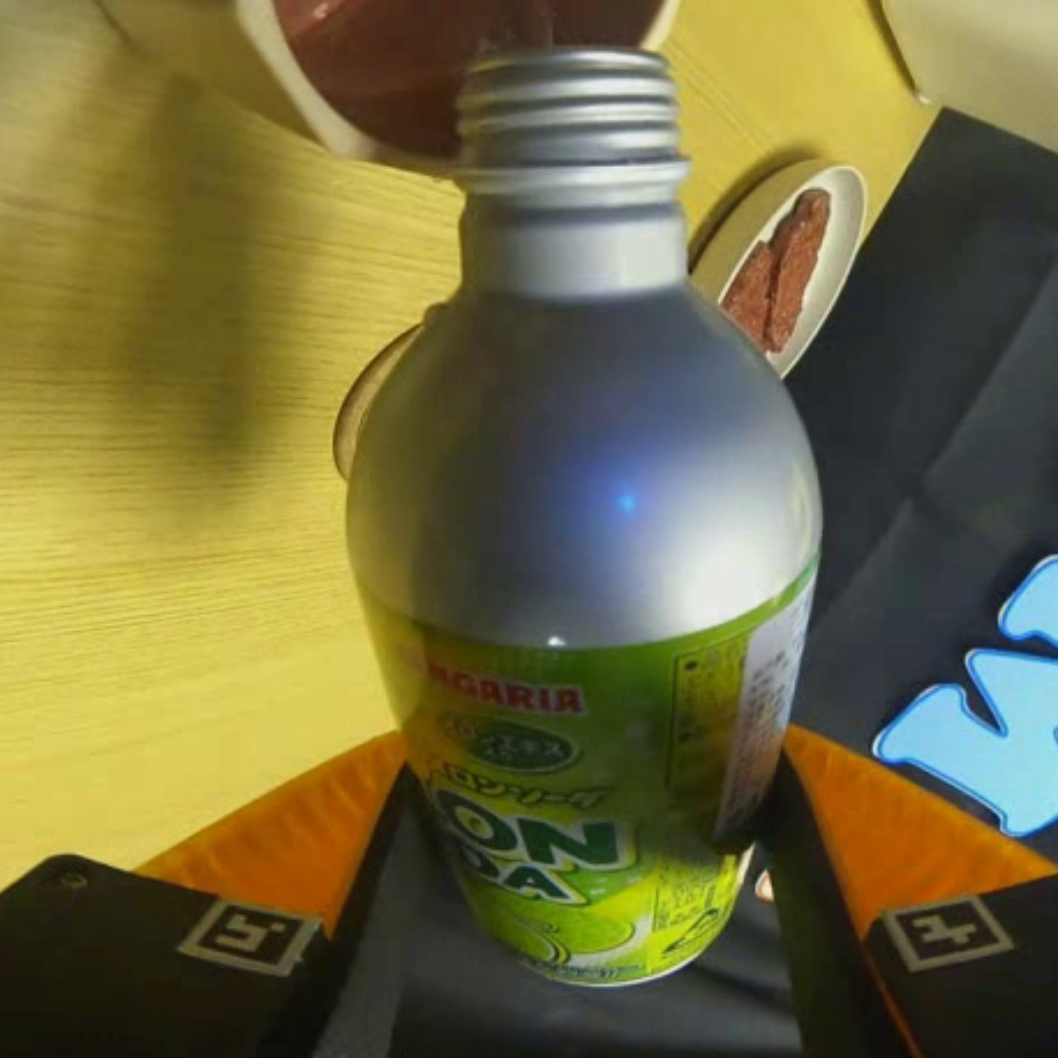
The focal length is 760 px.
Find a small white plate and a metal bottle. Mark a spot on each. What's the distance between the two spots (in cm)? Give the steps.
Small white plate: pixel (821, 176), depth ≈ 44.6 cm
Metal bottle: pixel (583, 516), depth ≈ 7.7 cm
Offset in the image plane ≈ 24.3 cm
Depth offset = 44.6 - 7.7 = 36.9 cm
Total distance = sqrt(offset in the image plane^2 + depth offset^2) = sqrt(24.3^2 + 36.9^2) = 44.2 cm
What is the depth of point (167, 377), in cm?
23.7
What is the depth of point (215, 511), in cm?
28.8
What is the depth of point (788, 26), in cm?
35.2
